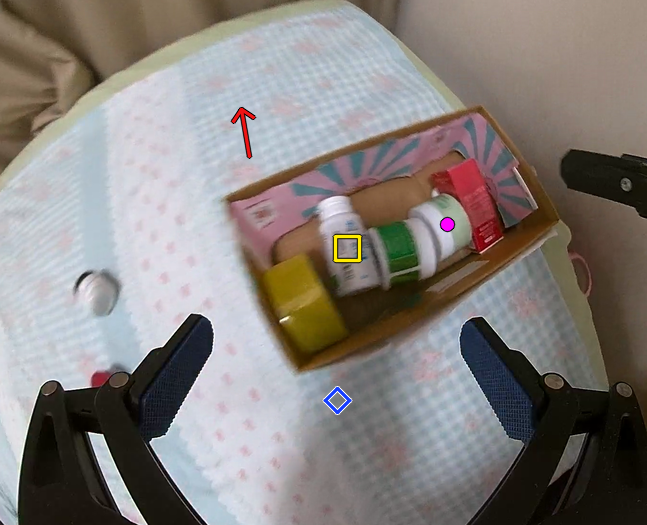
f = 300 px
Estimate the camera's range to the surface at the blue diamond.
From where the picture was taken, the surface at the blue diamond is about 32.0 centimeters away.

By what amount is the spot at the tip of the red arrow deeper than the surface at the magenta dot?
Along the optical axis, the spot at the tip of the red arrow is offset behind the surface at the magenta dot by 13.7 centimeters.

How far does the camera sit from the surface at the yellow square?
The depth of the surface at the yellow square is 30.0 centimeters.

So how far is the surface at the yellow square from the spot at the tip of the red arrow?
The actual distance between the surface at the yellow square and the spot at the tip of the red arrow is close to 32.6 centimeters.

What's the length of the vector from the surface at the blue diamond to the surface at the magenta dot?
The actual distance between the surface at the blue diamond and the surface at the magenta dot is close to 23.7 centimeters.

